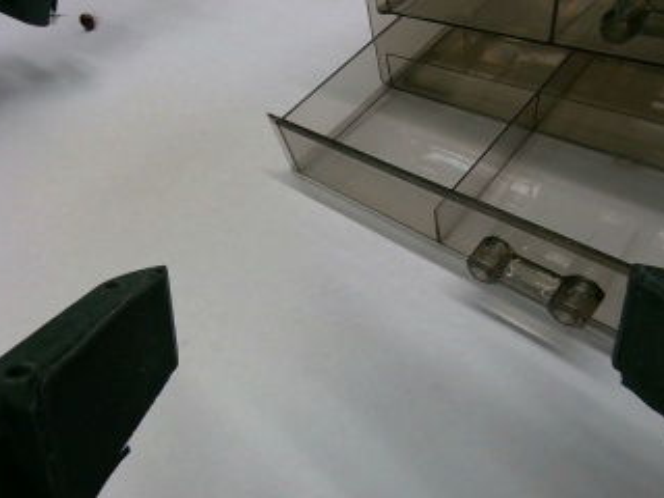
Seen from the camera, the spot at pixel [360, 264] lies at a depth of 157 millimeters.
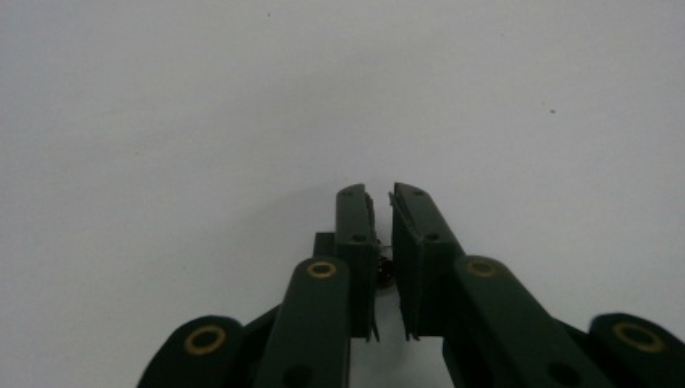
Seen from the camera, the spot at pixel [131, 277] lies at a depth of 111 millimeters.
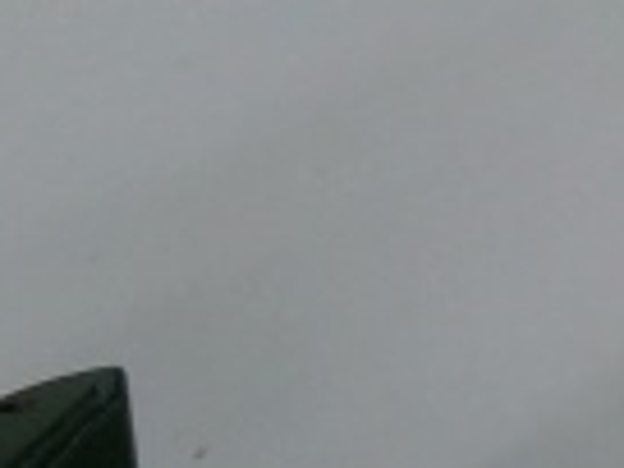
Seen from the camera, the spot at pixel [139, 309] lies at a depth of 179 millimeters.
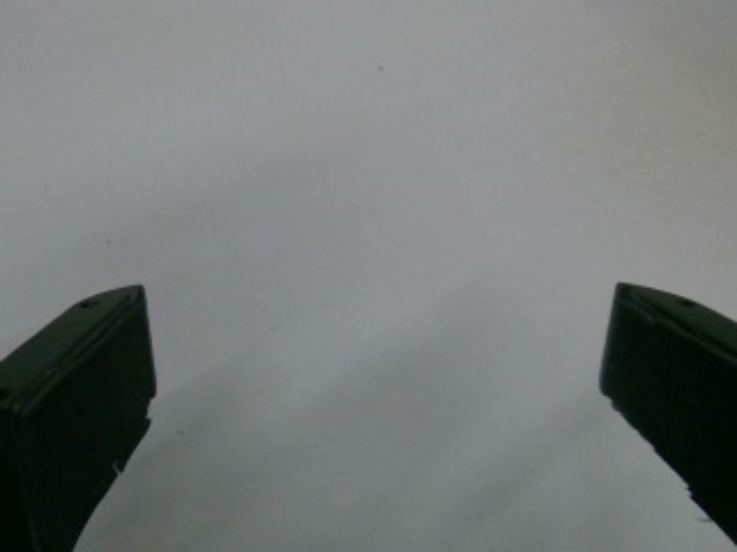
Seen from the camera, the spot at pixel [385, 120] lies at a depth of 178 millimeters.
